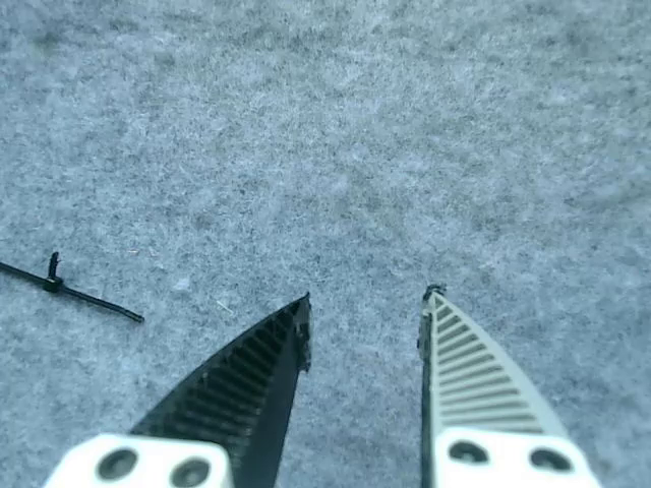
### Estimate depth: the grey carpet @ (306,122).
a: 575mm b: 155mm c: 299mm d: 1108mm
b

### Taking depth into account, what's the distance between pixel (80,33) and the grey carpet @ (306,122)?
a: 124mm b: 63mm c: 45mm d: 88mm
d

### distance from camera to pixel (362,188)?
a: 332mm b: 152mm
b

